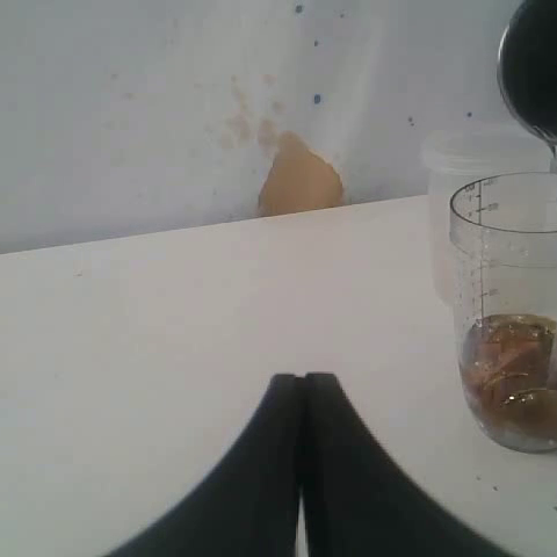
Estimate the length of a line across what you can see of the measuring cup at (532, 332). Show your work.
True size ~ 16.5 cm
Opposite edges: (530, 452), (537, 172)
Size in pixels = sqrt((537 - 530)**2 + (452 - 172)**2) = 280 px
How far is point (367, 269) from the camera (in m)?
0.57
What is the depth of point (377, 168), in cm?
72.2
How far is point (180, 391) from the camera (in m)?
0.43
